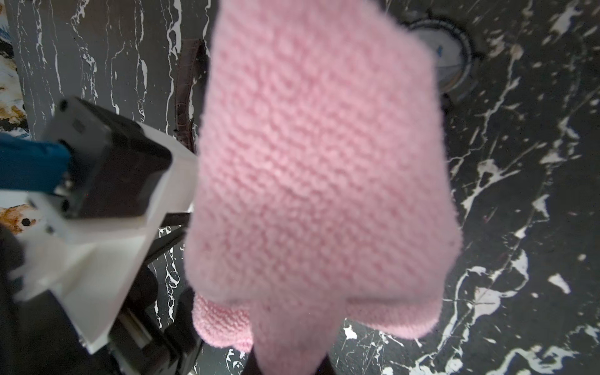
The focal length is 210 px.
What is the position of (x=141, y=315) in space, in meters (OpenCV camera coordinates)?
(-0.075, 0.058, 0.104)

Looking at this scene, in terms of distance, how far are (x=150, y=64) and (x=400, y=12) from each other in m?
0.238

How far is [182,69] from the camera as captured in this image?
192 mm

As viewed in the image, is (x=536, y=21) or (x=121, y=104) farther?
(x=121, y=104)

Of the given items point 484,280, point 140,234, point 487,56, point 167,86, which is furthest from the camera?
point 167,86

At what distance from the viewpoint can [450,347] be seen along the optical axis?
0.150 metres

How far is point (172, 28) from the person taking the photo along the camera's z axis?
202 millimetres

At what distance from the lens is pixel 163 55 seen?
213 mm

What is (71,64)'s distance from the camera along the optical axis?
289mm

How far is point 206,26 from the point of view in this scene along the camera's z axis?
186 millimetres

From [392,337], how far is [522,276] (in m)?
0.094

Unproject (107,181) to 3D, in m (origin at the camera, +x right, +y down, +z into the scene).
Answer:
(-0.062, -0.002, 0.071)

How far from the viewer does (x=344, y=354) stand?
0.189 meters

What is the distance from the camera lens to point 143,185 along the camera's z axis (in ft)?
0.257

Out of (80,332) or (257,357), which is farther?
(80,332)

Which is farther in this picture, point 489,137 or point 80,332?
point 489,137

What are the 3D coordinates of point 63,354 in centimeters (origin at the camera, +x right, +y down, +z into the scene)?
(-8.9, 5.9, 8.1)

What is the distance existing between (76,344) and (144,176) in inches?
2.82

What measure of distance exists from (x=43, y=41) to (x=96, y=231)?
0.434 meters

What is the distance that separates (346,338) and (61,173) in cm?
21.2

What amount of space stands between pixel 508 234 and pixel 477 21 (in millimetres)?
113

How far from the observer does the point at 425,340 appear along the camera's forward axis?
0.512 feet

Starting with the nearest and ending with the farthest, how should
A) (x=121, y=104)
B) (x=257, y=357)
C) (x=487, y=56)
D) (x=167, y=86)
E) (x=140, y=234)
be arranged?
(x=257, y=357)
(x=140, y=234)
(x=487, y=56)
(x=167, y=86)
(x=121, y=104)
